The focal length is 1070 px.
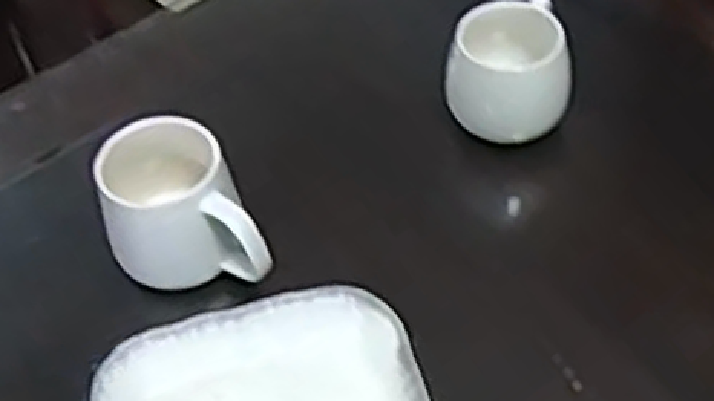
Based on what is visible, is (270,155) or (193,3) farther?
(193,3)

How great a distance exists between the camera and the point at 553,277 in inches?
29.81

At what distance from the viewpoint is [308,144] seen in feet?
2.81

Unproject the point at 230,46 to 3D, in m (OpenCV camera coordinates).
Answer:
(-0.107, -0.130, 0.903)

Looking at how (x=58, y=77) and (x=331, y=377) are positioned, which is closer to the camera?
(x=331, y=377)

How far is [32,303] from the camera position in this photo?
0.74m

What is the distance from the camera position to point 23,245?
774 mm

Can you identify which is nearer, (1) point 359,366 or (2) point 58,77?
(1) point 359,366

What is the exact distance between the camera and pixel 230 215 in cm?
68.3

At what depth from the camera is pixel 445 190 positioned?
2.705ft

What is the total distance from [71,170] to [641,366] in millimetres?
440

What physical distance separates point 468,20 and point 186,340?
0.31 meters

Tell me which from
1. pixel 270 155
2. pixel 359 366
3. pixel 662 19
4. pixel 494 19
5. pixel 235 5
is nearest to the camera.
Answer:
pixel 359 366

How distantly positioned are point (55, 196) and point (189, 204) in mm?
169

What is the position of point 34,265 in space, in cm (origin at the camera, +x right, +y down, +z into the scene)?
(-23.1, 4.7, 75.9)

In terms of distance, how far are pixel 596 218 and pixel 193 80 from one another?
1.119 ft

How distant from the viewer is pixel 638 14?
3.656ft

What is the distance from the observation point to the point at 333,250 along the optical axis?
0.80 metres

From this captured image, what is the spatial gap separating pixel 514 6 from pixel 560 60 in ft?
0.18

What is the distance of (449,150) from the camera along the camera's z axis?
850mm

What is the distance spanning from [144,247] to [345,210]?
184 mm

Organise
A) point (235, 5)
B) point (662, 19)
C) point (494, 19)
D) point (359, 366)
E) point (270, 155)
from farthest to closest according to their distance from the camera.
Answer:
point (662, 19) → point (235, 5) → point (270, 155) → point (494, 19) → point (359, 366)

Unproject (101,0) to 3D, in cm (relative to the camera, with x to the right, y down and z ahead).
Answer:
(-40.6, -31.8, 169.2)
